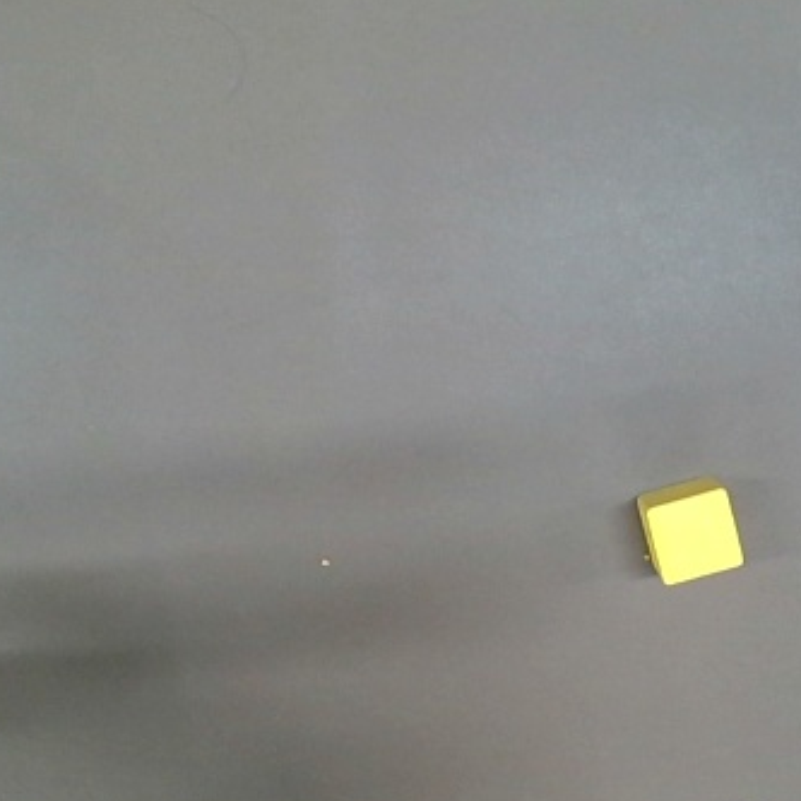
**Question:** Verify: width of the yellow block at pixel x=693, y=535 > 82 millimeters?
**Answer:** No

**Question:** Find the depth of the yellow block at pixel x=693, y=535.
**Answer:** About 55.5 centimeters

